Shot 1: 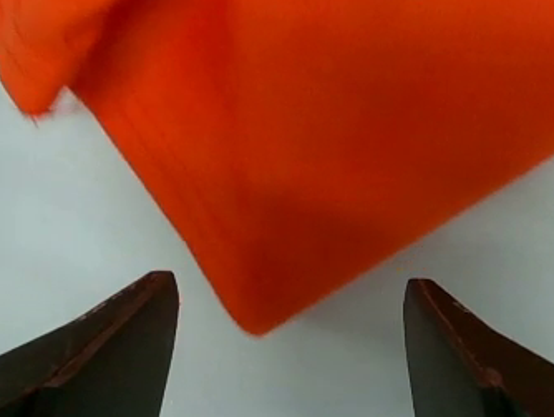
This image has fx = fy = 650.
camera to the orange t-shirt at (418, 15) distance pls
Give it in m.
0.162 m.
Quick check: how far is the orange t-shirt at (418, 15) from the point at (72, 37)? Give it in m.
0.089 m.
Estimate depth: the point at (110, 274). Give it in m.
0.241 m.
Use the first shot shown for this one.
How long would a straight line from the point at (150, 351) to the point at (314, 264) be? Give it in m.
0.075 m.
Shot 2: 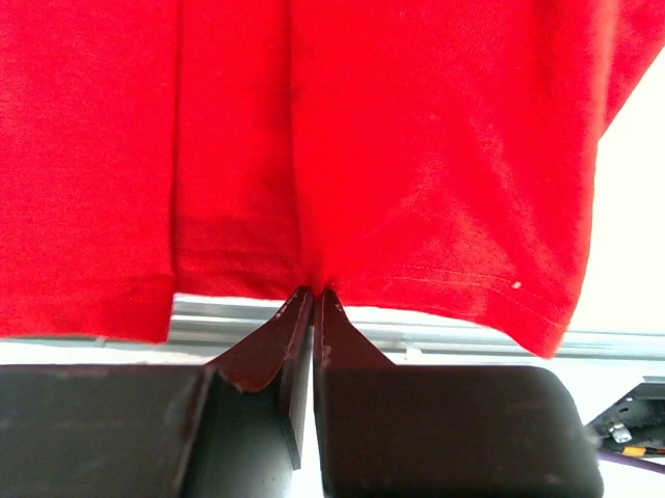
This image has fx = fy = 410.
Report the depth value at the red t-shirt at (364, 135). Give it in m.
0.122 m.
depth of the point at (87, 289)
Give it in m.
0.138 m.
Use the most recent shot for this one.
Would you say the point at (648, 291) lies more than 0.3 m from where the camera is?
No.
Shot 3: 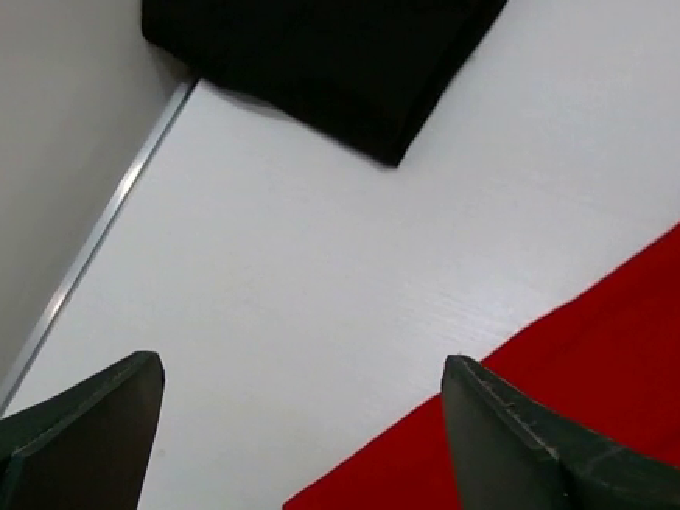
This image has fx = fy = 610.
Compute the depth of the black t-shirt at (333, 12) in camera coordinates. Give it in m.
0.448 m.
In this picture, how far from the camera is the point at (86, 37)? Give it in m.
0.449 m.
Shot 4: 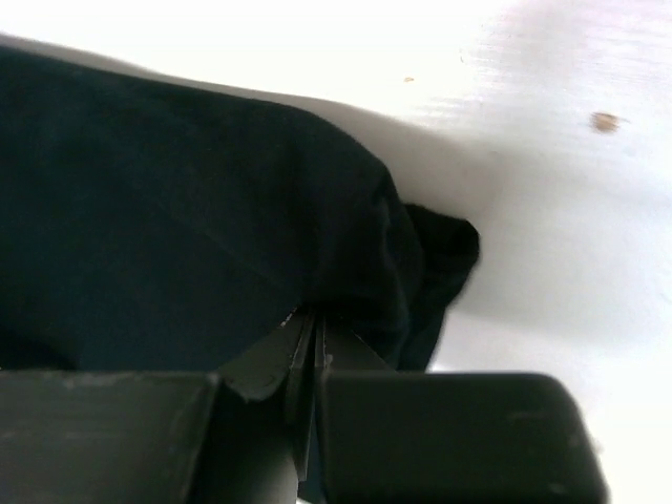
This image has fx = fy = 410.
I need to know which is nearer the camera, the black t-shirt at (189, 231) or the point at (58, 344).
The black t-shirt at (189, 231).
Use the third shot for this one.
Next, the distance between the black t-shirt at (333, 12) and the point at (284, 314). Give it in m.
0.219 m.
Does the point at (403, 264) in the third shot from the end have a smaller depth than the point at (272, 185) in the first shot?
Yes.
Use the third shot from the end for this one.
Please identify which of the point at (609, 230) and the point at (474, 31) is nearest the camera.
The point at (474, 31).
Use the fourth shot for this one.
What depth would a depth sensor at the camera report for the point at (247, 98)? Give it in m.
0.142 m.
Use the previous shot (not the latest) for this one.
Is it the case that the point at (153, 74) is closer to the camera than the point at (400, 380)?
No.
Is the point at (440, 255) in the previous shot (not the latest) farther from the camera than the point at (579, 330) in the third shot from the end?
Yes.
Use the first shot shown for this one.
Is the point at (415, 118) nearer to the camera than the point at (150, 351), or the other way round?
The point at (150, 351).
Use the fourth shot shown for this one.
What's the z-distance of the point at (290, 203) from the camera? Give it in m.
0.147 m.
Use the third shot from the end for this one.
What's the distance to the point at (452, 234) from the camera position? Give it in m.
0.142 m.
